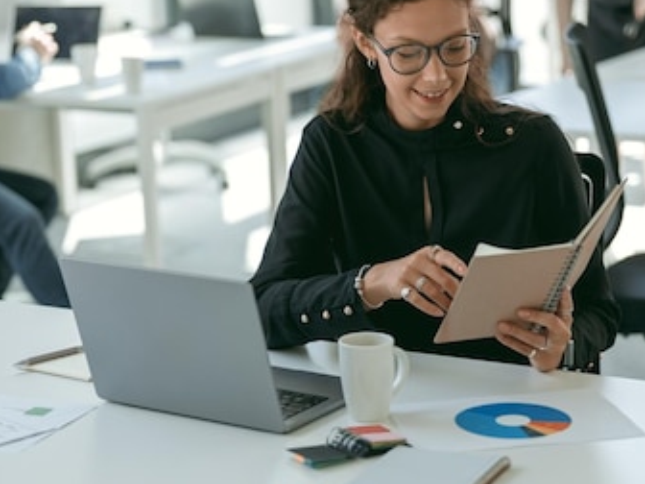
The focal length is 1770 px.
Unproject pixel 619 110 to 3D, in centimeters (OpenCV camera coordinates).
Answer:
(80, -36, 478)

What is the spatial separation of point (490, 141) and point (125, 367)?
756 millimetres

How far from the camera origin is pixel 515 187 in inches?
111

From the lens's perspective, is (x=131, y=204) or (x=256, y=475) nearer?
(x=256, y=475)

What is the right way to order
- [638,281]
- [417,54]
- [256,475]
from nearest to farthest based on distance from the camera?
1. [256,475]
2. [417,54]
3. [638,281]

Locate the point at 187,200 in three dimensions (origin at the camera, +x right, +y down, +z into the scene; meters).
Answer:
(-0.54, -0.16, 7.02)

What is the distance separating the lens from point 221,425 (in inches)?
93.3

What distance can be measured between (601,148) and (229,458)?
2.19 meters

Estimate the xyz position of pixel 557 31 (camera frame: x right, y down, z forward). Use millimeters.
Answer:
(934, -835, 7019)

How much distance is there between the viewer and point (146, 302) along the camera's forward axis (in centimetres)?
231

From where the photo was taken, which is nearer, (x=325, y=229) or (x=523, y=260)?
(x=523, y=260)

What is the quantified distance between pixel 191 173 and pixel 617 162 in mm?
3513

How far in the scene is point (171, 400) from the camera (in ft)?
7.89

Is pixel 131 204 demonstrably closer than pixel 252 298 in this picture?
No

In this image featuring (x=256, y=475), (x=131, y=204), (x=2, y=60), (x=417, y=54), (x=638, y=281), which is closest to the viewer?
(x=256, y=475)

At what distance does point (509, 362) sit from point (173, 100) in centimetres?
263

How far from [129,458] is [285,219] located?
0.70 meters

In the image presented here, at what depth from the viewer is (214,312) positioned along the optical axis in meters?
2.24

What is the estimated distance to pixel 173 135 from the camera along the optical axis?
8.04 m

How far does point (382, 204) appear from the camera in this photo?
2.85 m

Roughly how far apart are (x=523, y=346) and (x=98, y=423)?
61 cm

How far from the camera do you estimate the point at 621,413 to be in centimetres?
238

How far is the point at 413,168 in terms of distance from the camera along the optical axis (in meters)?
2.84
